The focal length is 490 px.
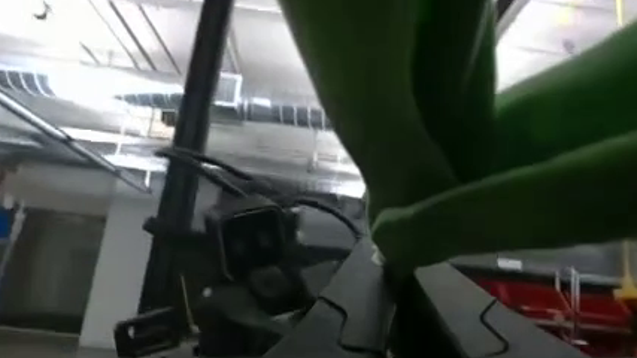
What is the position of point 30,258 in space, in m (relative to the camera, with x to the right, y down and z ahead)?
(-2.447, 0.680, 4.233)

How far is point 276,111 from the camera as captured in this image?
3.94m

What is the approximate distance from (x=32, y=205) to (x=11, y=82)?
1.12 m

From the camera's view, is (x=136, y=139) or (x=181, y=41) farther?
(x=136, y=139)

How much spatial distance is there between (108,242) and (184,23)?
222.0cm

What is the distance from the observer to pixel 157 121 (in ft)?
14.03

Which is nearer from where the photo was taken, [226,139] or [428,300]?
[428,300]

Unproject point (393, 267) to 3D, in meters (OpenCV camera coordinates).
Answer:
(0.014, 0.016, 0.087)

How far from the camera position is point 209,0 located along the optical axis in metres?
0.67

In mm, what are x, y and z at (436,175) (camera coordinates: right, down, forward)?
(21, -1, 85)

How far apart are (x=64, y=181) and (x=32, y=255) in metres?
0.69

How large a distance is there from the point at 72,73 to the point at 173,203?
11.949ft

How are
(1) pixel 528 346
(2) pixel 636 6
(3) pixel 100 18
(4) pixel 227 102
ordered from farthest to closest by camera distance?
(4) pixel 227 102 > (3) pixel 100 18 > (2) pixel 636 6 > (1) pixel 528 346

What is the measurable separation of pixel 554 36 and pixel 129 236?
385.1cm

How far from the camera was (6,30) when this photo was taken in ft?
11.23

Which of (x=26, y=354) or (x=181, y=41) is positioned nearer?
(x=181, y=41)

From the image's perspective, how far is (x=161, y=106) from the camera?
394.1cm

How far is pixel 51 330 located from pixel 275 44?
3016 millimetres

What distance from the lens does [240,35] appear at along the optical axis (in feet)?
11.04

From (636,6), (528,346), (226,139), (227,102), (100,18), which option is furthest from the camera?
(226,139)

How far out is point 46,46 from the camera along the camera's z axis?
359.1 centimetres

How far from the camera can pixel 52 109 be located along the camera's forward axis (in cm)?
415.1

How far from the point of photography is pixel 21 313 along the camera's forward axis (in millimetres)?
4107
